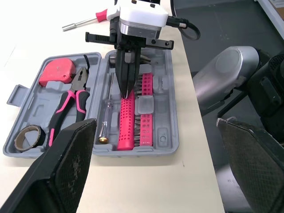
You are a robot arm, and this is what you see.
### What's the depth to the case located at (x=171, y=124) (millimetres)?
Roughly 232 millimetres.

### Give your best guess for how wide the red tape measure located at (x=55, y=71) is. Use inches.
roughly 2.4 inches

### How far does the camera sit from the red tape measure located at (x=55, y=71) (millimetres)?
It's roughly 314 millimetres from the lens.

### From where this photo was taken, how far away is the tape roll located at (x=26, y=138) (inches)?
Maybe 10.0 inches.

